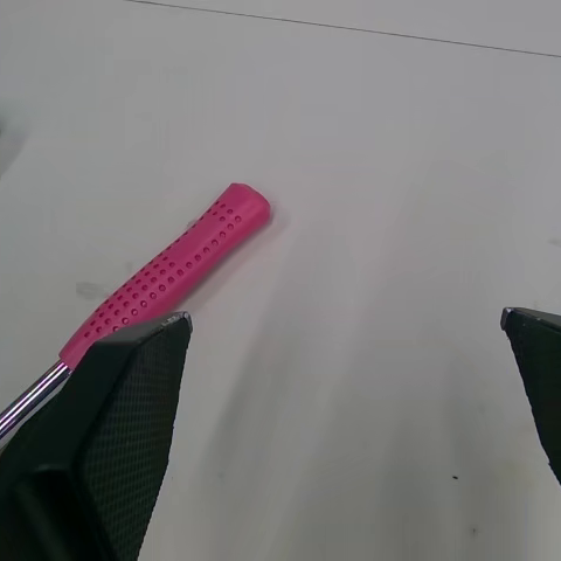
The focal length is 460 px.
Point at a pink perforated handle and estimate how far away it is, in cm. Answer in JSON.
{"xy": [239, 213], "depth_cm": 19.2}
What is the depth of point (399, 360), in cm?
16.2
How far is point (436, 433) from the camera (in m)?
0.15
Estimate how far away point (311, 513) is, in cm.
14.2
